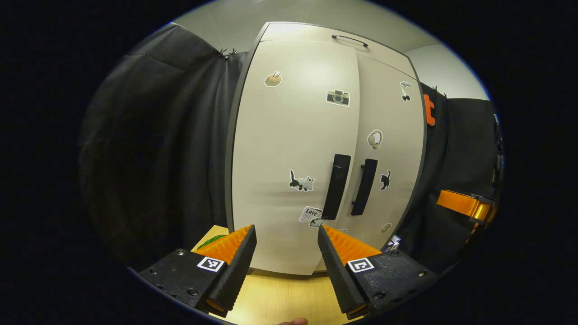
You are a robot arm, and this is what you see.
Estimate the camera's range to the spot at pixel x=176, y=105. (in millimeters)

440

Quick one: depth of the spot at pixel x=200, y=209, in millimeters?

604

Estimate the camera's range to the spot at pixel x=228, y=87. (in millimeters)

621

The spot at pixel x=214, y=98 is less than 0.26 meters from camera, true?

No.

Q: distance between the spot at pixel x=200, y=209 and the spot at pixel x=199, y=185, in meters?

0.141

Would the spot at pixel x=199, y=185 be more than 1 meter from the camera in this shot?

No.

